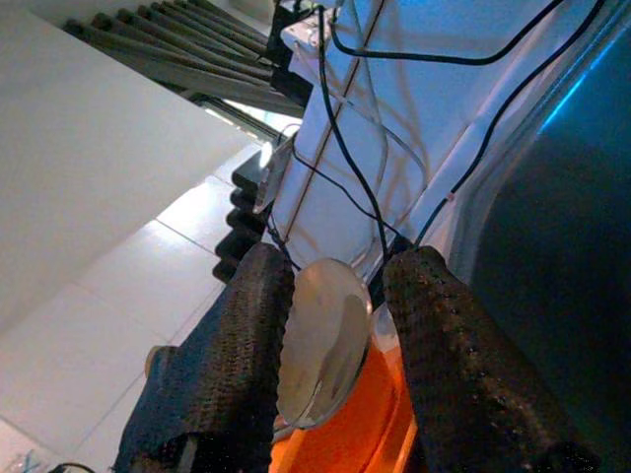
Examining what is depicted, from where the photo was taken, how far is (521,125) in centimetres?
40.8

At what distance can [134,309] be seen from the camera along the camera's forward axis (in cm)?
94.6

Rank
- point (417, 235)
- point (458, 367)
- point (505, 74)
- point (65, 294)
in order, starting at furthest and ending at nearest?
point (65, 294) → point (417, 235) → point (505, 74) → point (458, 367)

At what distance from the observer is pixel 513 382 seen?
0.06m

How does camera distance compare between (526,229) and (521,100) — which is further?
(521,100)

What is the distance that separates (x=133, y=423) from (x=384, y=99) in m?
0.51

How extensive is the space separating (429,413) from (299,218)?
24.75 inches

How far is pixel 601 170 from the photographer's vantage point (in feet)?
1.21

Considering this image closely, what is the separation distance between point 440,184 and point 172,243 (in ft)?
2.60

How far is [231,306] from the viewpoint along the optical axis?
71 mm

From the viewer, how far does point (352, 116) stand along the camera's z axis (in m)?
0.54

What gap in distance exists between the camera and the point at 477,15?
0.42 metres

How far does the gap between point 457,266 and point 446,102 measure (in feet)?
0.74

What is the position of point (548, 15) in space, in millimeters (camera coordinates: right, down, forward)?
(234, -217, 388)

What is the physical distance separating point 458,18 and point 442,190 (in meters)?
0.21

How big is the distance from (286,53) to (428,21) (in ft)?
0.71

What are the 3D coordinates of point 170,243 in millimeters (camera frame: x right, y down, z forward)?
(-404, 33, 1082)

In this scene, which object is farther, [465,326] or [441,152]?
[441,152]

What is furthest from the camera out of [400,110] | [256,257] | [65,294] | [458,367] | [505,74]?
[65,294]

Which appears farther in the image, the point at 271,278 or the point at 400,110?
the point at 400,110

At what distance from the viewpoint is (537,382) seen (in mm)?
62

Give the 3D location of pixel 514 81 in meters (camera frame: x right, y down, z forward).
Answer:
(0.223, -0.169, 0.435)

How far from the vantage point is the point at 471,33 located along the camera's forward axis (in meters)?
0.43
